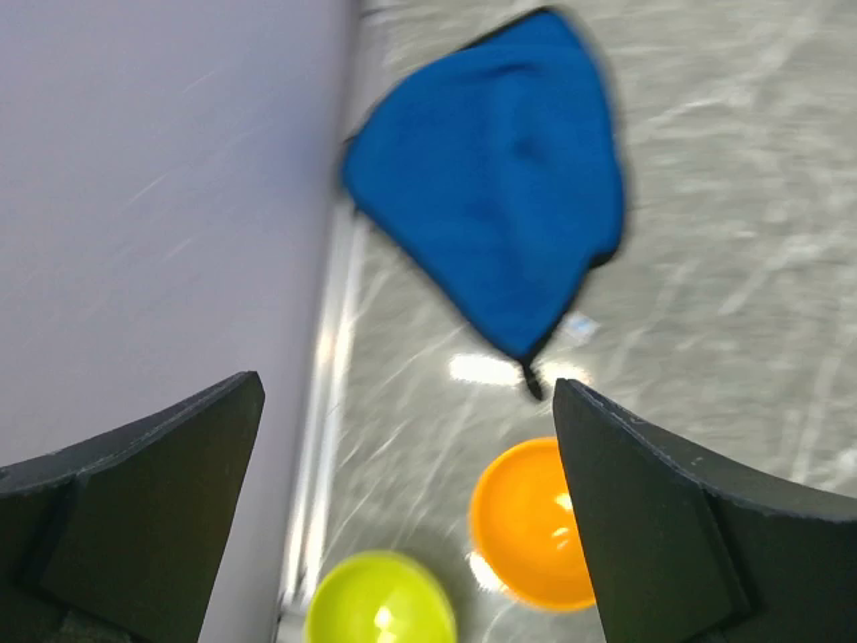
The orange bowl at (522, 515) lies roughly 282 millimetres from the fingertips.
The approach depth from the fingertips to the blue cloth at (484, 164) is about 331 millimetres.
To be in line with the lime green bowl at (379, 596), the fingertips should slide 31 millimetres left.
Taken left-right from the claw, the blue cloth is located 53 millimetres right.
